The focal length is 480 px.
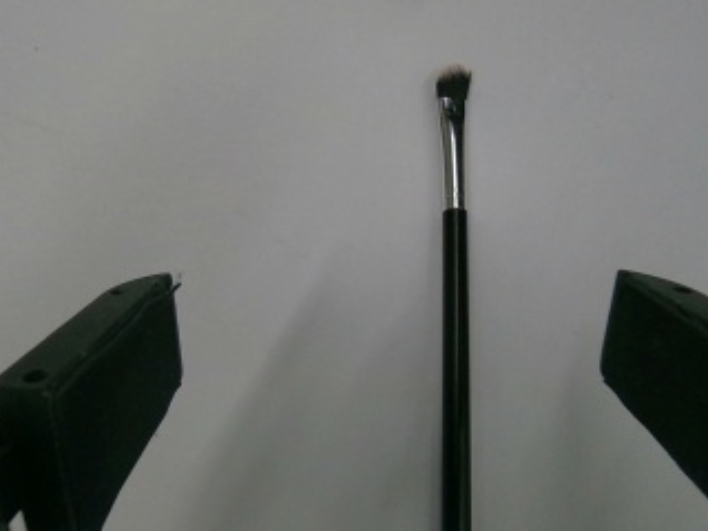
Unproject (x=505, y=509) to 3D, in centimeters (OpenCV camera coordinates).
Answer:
(4.0, 6.4, 12.6)

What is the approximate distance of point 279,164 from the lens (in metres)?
0.162

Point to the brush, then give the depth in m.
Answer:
(452, 288), 0.141 m

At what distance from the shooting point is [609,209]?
0.484 ft

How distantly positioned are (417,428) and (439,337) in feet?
0.086

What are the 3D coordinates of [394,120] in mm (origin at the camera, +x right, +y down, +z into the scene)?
(14, -49, 163)

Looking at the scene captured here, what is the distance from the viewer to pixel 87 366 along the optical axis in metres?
0.063

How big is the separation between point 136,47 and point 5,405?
0.168m

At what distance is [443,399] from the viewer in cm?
13.5

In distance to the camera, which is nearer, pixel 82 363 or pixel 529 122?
pixel 82 363

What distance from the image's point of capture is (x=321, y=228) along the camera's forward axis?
15.4cm

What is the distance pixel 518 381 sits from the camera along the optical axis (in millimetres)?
135

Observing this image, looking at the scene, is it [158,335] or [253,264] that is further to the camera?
[253,264]

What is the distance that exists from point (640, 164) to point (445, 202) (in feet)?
0.201

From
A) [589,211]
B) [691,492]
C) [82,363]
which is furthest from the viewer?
[589,211]

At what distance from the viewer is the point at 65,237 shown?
16.2 cm

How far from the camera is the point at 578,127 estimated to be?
6.16 inches

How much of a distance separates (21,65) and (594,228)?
0.220 m
